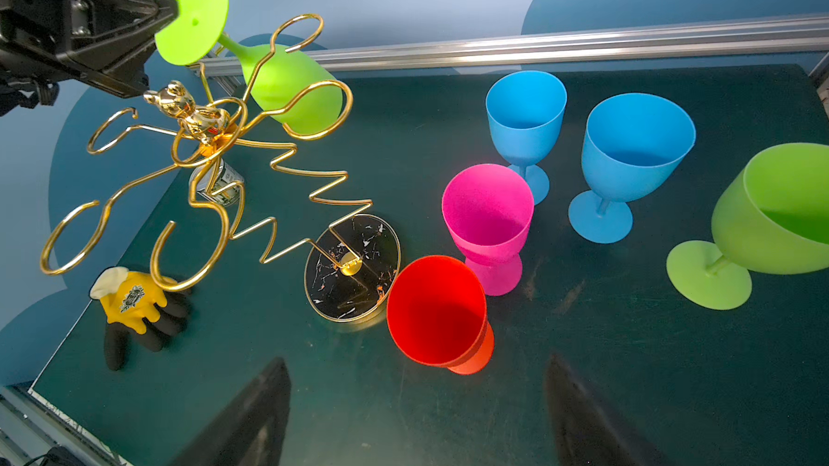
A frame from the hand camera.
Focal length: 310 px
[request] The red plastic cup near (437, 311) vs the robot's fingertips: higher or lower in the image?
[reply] Higher.
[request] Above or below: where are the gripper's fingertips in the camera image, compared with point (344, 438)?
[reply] Above.
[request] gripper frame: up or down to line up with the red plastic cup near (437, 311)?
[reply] Down.
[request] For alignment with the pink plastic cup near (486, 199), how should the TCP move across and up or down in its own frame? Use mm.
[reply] Right 86mm; down 71mm.
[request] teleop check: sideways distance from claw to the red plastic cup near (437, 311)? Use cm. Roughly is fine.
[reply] Right 3cm.
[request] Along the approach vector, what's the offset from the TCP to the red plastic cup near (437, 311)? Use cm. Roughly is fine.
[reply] About 18cm.
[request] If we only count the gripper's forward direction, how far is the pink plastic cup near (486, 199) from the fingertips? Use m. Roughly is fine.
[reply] About 0.24m.
